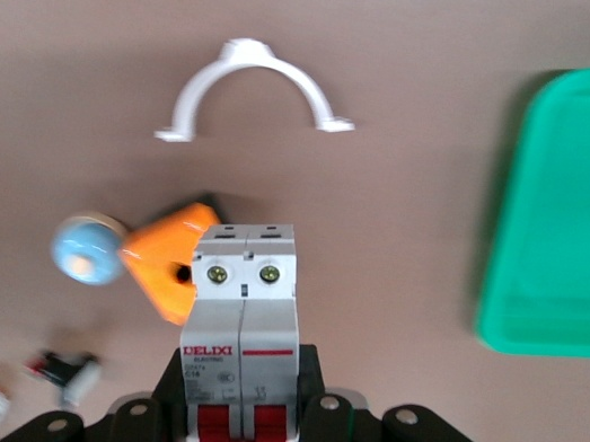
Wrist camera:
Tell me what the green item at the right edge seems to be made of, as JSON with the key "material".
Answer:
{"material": "plastic"}
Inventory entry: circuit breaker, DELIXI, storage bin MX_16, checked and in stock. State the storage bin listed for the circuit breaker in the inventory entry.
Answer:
The circuit breaker is listed in storage bin MX_16.
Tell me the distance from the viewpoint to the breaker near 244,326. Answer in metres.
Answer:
0.137 m
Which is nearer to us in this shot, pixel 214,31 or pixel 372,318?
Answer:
pixel 214,31
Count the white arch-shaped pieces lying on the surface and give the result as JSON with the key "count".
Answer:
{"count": 1}
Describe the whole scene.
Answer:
A white and grey DELIXI circuit breaker is at the bottom centre, between the black parts of a gripper, above a plain brownish surface. A white arch-shaped piece lies near the top, and part of a green tray-like item is at the right edge. On the left are an orange object, a round light-blue object and a small blurry black, red and white item.
